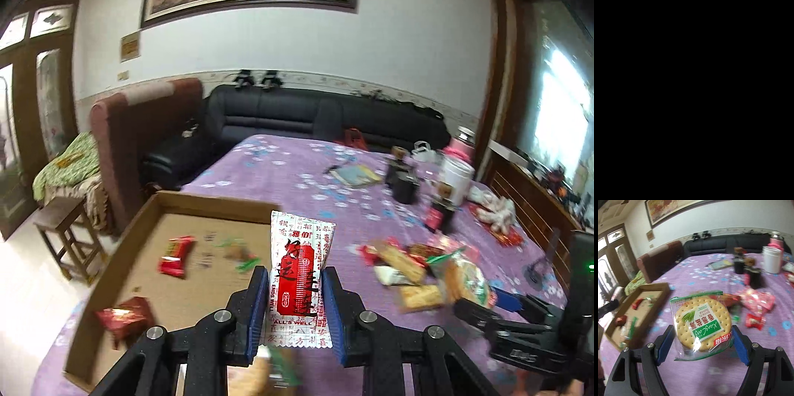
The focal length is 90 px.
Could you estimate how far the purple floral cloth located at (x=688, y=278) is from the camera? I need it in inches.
It's roughly 16 inches from the lens.

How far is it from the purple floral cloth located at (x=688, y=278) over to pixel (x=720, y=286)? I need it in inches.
The distance is about 7 inches.

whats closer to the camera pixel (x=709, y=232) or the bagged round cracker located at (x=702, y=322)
That's the bagged round cracker located at (x=702, y=322).

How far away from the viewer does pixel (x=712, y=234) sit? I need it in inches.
Approximately 53 inches.

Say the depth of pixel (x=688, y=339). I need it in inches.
I'd say 4 inches.

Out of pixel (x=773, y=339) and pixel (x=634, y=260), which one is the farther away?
Pixel (x=634, y=260) is further.

